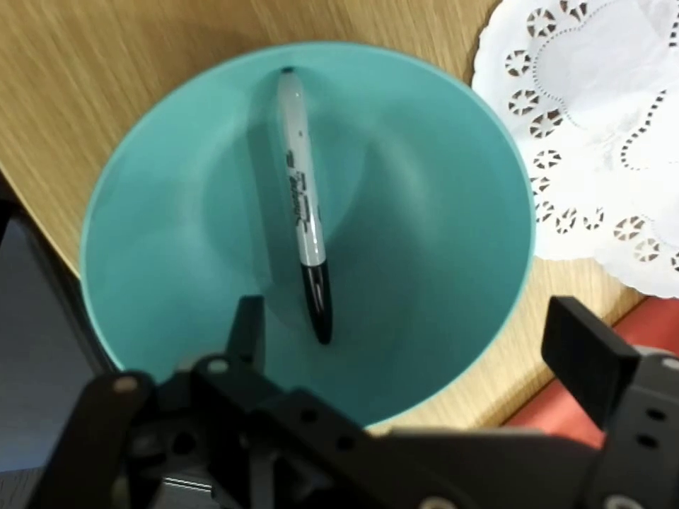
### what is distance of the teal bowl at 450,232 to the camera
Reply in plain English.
About 22.9 cm.

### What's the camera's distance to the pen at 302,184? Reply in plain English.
That's 21.5 cm.

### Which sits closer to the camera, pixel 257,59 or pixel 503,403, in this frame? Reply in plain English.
Looks like pixel 257,59.

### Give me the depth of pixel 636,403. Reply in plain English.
9.8 cm.

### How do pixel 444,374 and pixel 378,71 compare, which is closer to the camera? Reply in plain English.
Pixel 378,71 is closest.

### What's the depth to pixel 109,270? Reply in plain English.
Somewhere near 18.7 cm.

